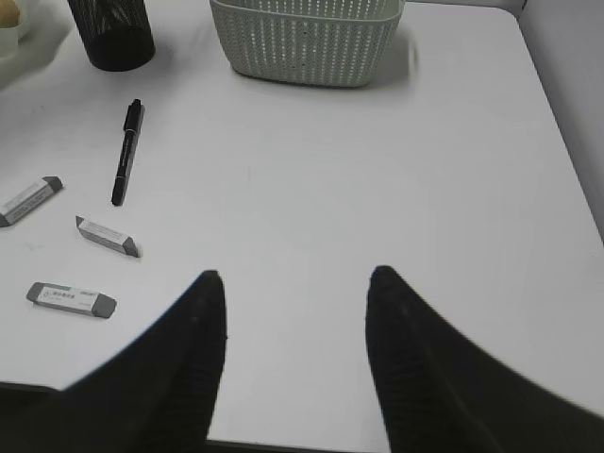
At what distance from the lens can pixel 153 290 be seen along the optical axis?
0.364m

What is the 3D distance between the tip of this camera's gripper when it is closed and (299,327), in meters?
0.237

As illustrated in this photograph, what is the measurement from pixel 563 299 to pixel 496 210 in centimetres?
9.2

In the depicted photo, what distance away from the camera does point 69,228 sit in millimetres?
396

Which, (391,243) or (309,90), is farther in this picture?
(309,90)

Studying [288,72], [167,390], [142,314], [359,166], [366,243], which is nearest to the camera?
[167,390]

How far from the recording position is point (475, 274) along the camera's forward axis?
15.03 inches

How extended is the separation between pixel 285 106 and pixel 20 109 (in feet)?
0.895

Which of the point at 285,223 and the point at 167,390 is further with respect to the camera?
the point at 285,223

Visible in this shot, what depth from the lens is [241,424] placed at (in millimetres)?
308

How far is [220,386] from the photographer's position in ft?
1.055

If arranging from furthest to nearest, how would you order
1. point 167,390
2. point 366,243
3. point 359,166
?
point 359,166
point 366,243
point 167,390

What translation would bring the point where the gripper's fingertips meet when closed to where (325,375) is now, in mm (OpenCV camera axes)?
(16, 92, 208)

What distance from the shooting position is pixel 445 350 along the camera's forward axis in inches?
3.19

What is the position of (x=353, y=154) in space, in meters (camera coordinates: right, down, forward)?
(0.049, -0.055, 0.460)

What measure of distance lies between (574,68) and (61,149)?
0.540 metres

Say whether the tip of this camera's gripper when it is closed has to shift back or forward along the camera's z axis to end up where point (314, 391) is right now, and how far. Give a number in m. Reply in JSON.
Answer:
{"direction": "forward", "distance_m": 0.201}

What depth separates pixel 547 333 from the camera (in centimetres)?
35.4

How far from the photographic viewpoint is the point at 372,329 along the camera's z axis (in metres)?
0.114

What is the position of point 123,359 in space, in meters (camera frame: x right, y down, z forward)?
(-0.030, 0.025, 0.078)

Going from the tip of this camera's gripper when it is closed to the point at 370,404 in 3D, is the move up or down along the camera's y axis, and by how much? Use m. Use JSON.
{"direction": "down", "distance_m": 0.108}

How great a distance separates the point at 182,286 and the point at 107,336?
6.3 centimetres

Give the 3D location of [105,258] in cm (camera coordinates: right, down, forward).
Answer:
(-16.2, 4.0, 38.0)

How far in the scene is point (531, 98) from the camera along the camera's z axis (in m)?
0.517

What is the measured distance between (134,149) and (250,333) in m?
0.224

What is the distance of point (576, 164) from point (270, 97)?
0.328m

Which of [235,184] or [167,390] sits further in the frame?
[235,184]
